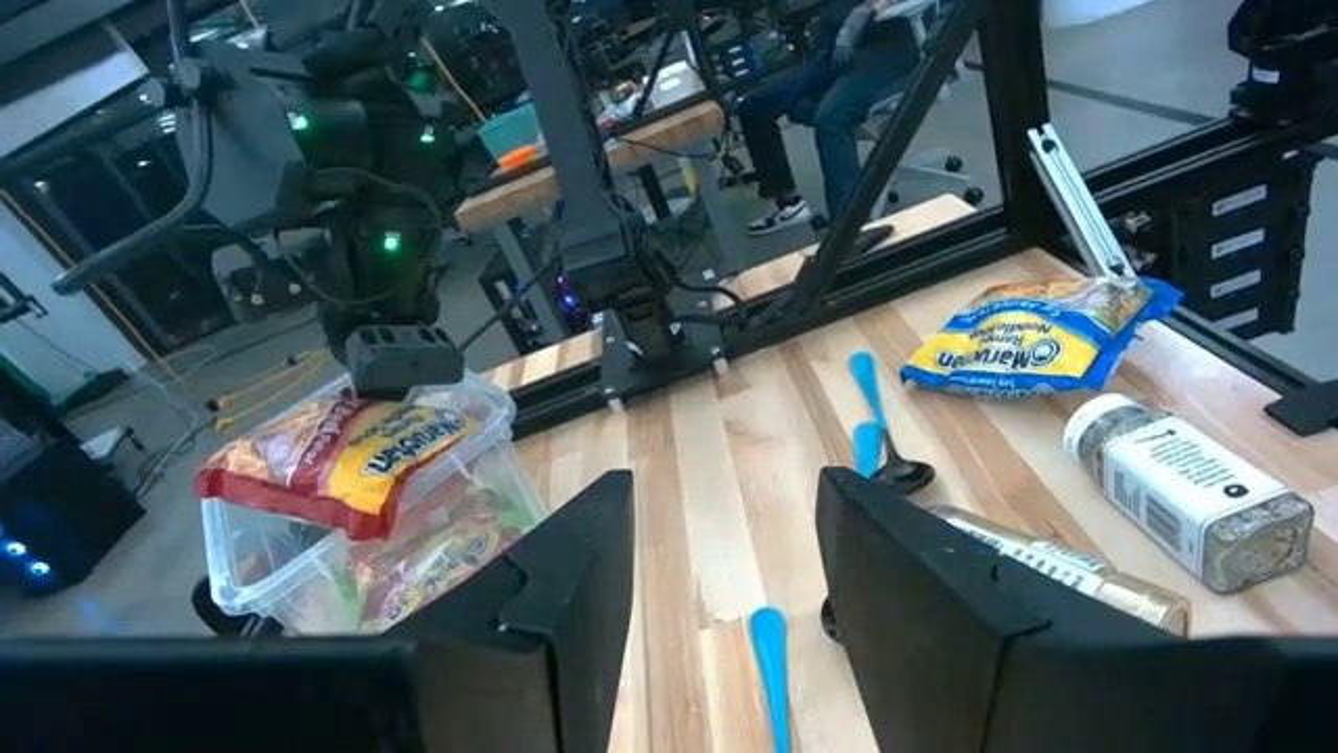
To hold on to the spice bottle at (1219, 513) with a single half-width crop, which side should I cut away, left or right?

left

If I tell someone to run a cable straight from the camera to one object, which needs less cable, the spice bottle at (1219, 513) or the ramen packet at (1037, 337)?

the spice bottle

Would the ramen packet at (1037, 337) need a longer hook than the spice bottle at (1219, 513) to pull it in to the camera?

yes

